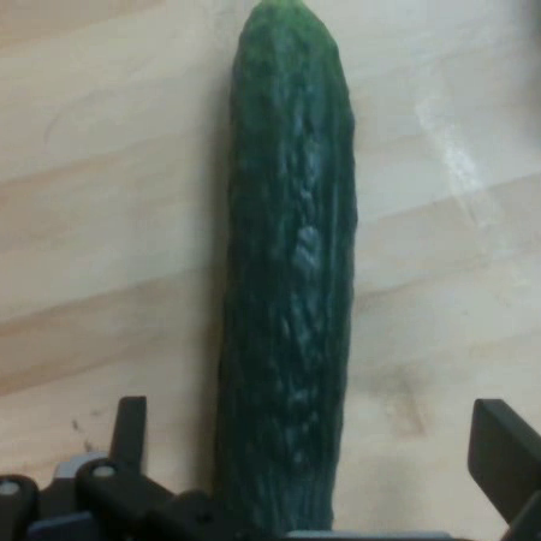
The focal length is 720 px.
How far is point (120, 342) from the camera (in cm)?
24.5
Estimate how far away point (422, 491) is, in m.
0.231
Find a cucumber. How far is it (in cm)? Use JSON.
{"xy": [287, 299], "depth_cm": 20.5}
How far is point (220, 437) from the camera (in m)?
0.211
